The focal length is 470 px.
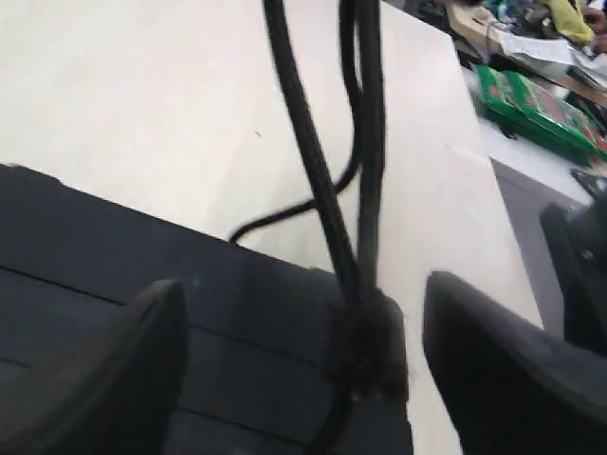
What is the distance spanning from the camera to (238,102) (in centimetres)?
47.7

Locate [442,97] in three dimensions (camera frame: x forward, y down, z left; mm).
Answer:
(693, -162, -208)

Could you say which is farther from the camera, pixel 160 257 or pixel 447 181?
pixel 447 181

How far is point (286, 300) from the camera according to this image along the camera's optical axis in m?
0.257

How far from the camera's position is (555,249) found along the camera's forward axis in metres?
0.478

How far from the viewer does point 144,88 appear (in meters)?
0.432

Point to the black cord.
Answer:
(364, 341)

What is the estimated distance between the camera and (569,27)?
48.83 inches

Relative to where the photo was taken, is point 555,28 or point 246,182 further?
point 555,28

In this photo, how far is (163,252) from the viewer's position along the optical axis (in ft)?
0.814

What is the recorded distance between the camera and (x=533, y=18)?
1.212m

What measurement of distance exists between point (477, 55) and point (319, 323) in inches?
41.25

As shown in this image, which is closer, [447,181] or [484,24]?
[447,181]

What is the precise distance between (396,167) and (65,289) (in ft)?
1.217

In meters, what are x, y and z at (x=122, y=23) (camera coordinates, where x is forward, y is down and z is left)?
(0.490, -0.191, 0.186)

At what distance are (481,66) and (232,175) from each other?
86.2 cm

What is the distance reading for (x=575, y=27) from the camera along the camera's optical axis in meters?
1.237

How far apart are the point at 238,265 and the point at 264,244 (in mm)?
99
